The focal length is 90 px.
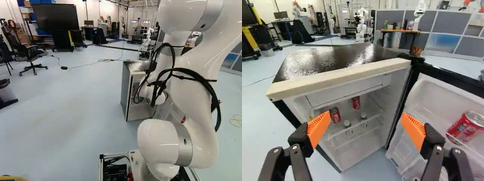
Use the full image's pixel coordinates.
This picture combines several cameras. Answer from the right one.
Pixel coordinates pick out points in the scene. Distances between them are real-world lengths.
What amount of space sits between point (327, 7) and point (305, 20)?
1.638m

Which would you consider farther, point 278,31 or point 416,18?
point 278,31

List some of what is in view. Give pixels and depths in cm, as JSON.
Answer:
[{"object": "large-looking red can", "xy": [468, 127], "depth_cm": 22.5}, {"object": "pale strip", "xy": [340, 77], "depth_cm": 24.5}]

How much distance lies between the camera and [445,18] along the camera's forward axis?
7.682ft

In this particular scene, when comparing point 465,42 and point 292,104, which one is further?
point 465,42

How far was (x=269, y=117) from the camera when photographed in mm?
1033

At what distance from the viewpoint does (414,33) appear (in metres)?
2.512

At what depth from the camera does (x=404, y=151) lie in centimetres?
51.4

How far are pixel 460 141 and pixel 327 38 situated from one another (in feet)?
23.303

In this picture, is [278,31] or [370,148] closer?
[370,148]

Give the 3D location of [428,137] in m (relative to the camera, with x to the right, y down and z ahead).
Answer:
(0.076, 0.054, 0.109)

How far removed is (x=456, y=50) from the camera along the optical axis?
2695mm

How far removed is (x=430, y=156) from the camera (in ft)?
0.311

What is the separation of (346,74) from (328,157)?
1.535 feet

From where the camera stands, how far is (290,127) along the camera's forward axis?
93.5cm

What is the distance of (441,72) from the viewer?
0.277 m

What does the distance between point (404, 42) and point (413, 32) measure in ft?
1.709

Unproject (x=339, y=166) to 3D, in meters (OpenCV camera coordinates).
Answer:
(-0.189, 0.497, 0.611)
